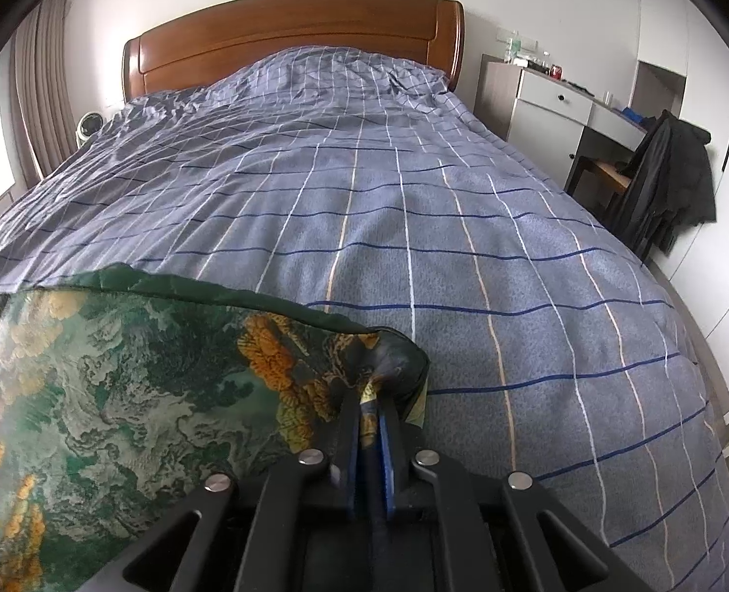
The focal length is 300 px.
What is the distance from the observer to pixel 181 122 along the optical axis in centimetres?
74.3

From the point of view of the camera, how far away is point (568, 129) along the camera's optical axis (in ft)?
3.367

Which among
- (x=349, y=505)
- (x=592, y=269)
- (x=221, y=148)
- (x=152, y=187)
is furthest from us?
(x=221, y=148)

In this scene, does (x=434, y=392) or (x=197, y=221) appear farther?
(x=197, y=221)

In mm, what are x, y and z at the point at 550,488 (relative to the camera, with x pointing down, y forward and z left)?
(88, 99, -88)

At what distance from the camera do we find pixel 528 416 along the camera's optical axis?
125 millimetres

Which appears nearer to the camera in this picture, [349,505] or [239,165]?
[349,505]

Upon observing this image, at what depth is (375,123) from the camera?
0.518m

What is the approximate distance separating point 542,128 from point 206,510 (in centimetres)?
157.2

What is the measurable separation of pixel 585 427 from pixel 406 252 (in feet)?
0.522

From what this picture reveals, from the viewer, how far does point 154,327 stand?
3.48 inches

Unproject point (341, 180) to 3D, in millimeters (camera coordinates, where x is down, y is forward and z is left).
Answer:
(-115, 284, 23)

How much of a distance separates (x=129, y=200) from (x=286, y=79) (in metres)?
0.877

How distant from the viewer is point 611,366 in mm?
137

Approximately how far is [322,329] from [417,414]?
2.11 inches

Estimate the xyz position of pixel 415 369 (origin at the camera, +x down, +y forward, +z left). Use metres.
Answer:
(0.031, 0.124, -0.022)

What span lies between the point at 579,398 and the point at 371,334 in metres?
0.123

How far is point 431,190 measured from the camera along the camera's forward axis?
26.6 cm

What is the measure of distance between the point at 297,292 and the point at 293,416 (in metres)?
0.095

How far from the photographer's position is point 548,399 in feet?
0.427

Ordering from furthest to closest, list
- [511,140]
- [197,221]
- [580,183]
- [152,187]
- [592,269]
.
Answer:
[580,183] > [511,140] > [152,187] > [197,221] > [592,269]

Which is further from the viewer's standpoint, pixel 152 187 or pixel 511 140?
pixel 511 140

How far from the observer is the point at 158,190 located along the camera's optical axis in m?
0.304
